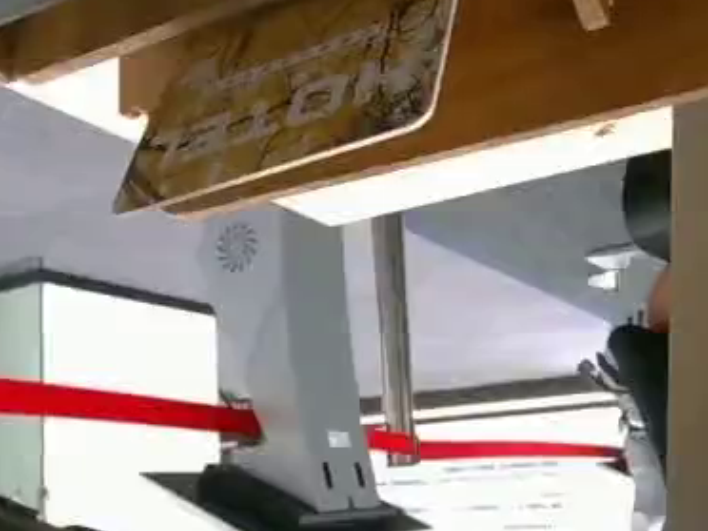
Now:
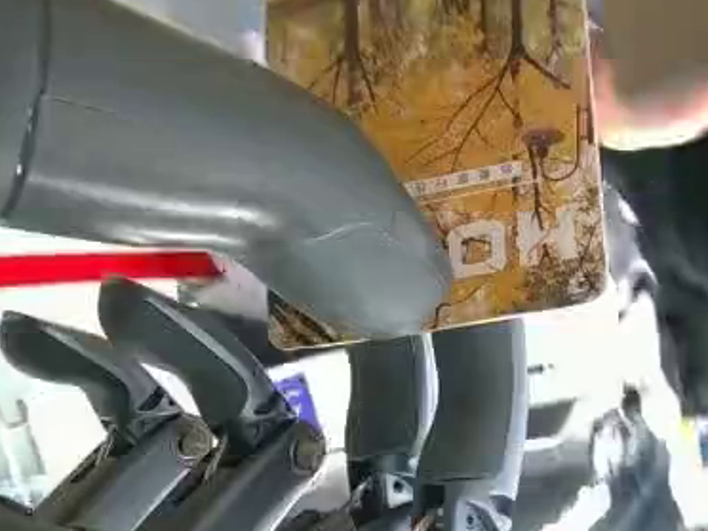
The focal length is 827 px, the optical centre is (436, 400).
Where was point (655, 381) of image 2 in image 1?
out of view
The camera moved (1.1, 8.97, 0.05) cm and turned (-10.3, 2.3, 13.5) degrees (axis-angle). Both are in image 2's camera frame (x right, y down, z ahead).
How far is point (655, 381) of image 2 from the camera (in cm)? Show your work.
Same point in image 1: out of view, so can't triangulate
Depth by eye ≈ 191.3 cm
